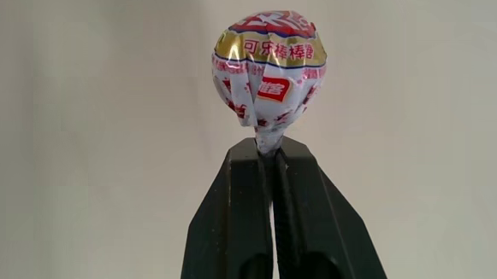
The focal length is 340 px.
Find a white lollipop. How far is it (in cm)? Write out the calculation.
Pixel: (269, 63)
Edge pixels: (227, 105), (319, 37)
Apparent size = √((319 - 227)² + (105 - 37)²) = 114 px
True size ≈ 2.7 cm
Depth = focal length × true size / apparent size = 340 × 2.7 / 114 = 8.1 cm
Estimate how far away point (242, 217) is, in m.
0.064
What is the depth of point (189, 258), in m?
0.061
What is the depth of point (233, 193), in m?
0.070
